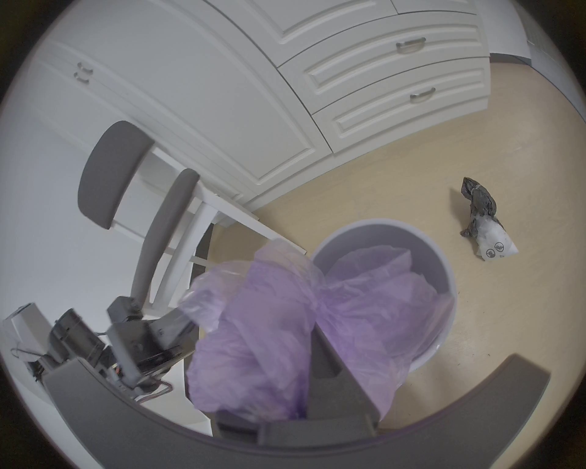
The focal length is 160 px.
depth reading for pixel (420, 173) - 42 centimetres
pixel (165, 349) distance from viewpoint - 10 centimetres
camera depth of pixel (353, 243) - 28 centimetres
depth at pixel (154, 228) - 25 centimetres
